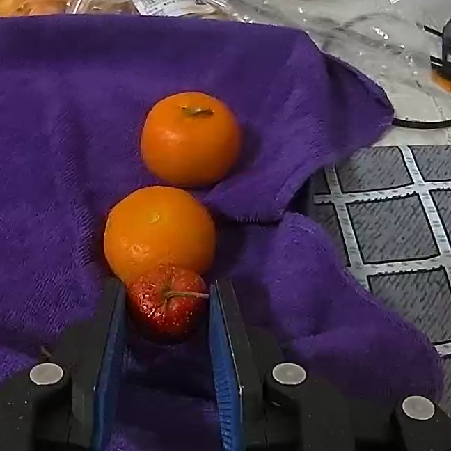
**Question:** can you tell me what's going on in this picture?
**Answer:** a gripper with blue-lined jaws is reaching around a small speckled red fruit, with two orange fruits just beyond it on a purple cloth.

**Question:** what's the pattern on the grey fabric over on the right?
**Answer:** it has pale lines crossing over dark grey to make a grid of squares.

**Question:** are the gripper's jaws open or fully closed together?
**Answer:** open, with a gap between them

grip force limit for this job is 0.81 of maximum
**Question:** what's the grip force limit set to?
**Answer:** 0.81 of maximum

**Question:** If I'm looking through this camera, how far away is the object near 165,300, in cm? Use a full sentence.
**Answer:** The object near 165,300 has a depth from the camera of 10.8 cm.

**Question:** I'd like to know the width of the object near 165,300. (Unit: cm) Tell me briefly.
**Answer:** Measured across, the object near 165,300 comes to 2.0 cm.

